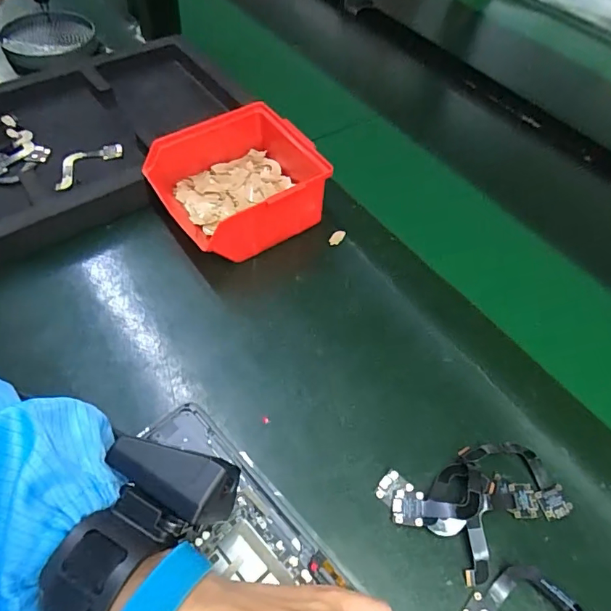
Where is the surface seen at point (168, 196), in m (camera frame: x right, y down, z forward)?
(-0.131, -0.104, 0.434)

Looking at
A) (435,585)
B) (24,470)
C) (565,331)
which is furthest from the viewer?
(565,331)

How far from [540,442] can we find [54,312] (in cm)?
39.3

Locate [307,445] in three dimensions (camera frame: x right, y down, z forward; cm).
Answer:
(0.1, 10.0, 32.5)

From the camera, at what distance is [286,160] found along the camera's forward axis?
0.47 m

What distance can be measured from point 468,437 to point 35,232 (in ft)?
1.30

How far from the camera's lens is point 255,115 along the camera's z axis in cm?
43.9

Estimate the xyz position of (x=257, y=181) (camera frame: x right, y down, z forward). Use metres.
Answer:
(-0.048, -0.123, 0.449)

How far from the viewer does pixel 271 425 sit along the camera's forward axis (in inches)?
13.01

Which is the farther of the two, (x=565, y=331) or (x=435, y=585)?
(x=565, y=331)

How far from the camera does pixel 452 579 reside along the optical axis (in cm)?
28.4

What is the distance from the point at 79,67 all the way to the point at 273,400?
45.8 cm

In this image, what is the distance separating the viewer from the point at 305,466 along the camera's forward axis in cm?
31.6

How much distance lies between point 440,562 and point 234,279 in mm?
265

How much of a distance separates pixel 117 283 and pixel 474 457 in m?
0.32

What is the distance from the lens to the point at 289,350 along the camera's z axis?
0.37m

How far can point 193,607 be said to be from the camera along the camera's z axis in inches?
7.86

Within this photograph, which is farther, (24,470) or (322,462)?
(322,462)

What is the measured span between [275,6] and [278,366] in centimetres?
85.8

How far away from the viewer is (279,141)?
1.526 feet

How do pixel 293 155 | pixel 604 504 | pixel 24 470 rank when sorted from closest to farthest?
pixel 24 470, pixel 604 504, pixel 293 155

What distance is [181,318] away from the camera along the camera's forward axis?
1.239 ft

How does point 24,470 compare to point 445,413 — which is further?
point 445,413
